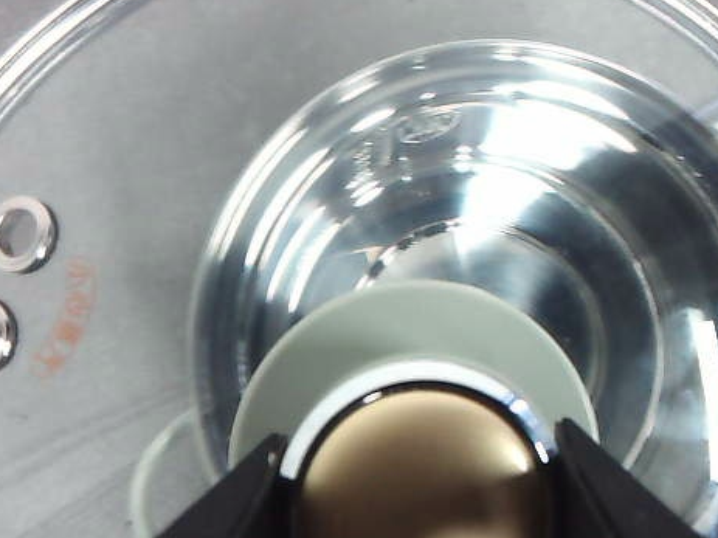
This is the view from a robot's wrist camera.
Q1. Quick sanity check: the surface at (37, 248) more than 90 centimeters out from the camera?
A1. No.

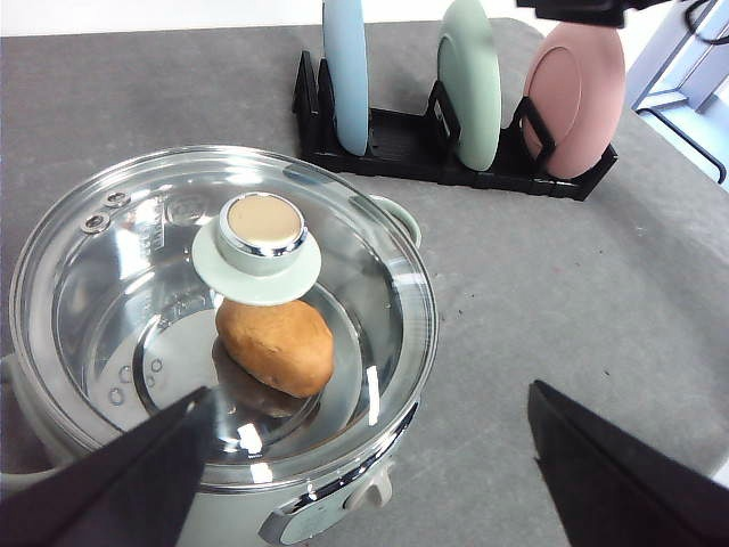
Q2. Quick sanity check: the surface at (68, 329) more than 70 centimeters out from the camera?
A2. No.

